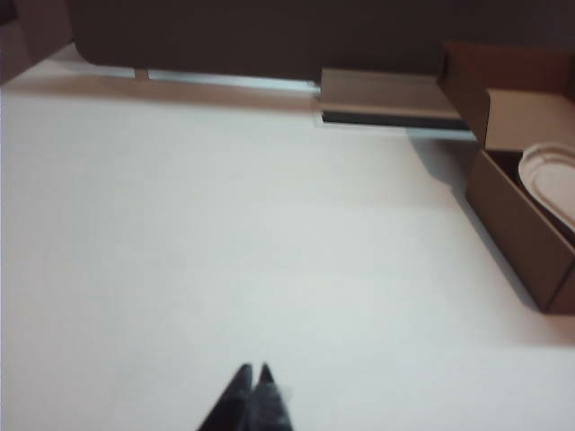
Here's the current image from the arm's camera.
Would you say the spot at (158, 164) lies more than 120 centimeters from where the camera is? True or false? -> False.
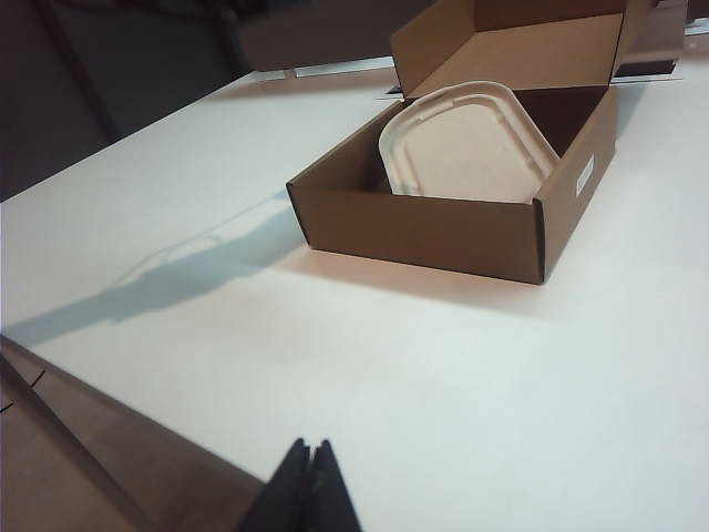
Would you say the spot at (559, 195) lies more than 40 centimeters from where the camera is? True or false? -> False.
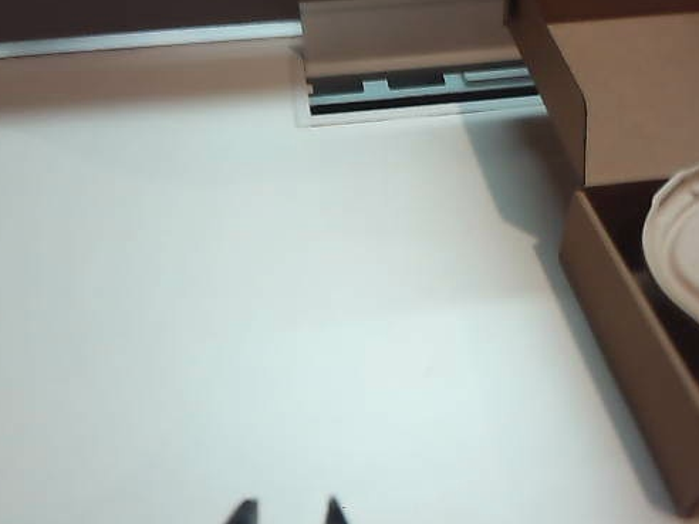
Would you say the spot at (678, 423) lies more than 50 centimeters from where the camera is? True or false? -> False.
